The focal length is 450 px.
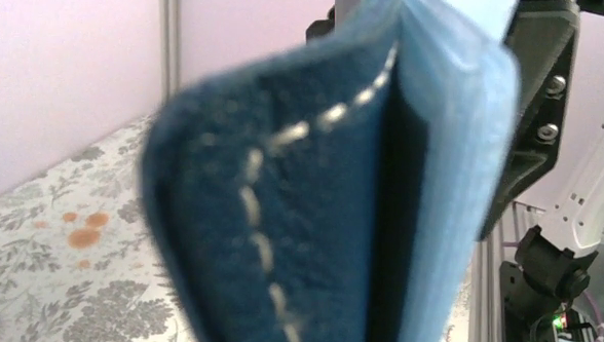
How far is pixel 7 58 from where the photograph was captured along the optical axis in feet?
2.10

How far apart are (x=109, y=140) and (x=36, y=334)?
433mm

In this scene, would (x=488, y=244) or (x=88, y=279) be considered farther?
(x=488, y=244)

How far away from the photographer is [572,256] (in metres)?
0.51

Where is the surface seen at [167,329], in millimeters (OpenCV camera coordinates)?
(-157, 187, 532)

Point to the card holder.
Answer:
(311, 248)

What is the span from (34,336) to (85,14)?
492 mm

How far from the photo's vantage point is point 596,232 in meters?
0.49

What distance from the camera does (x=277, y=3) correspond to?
0.85m

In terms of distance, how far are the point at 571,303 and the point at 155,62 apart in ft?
2.84

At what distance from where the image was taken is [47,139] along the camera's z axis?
748 millimetres

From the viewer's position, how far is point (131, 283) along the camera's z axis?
22.89 inches

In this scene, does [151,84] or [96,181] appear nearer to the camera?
[96,181]

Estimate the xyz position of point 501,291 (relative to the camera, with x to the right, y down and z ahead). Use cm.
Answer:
(30.4, 18.3, 64.7)

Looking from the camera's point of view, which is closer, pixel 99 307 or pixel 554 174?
pixel 99 307

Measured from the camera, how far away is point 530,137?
6.65 inches

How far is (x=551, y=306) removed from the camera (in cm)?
56.0

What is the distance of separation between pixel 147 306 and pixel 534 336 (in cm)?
50.2
